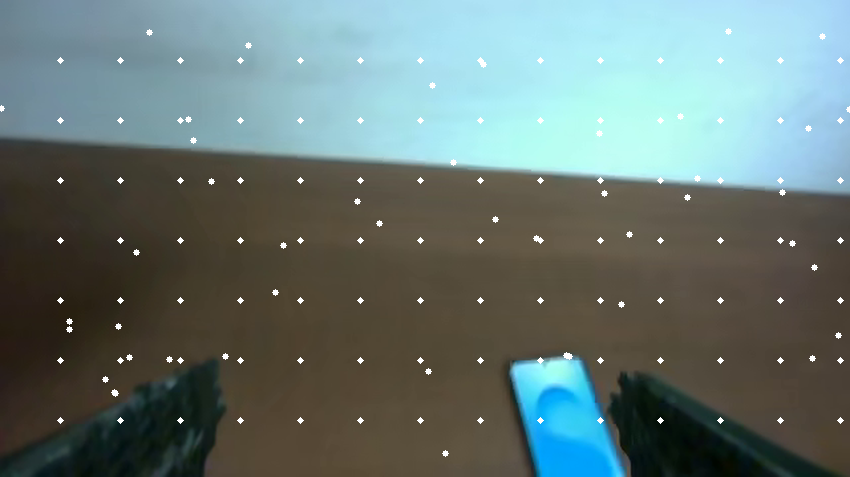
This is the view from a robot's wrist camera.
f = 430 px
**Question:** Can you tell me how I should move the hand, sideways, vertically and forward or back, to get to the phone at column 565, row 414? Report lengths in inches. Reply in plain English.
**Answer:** My fingers reach the phone at column 565, row 414 once I move 5.0 inches to the right, 9.5 inches down and 8.2 inches forward.

